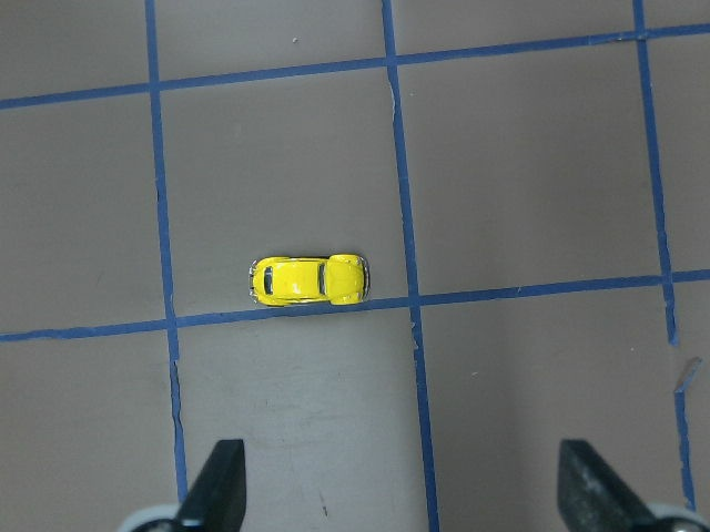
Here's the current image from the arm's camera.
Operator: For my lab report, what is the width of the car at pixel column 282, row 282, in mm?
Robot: 41mm
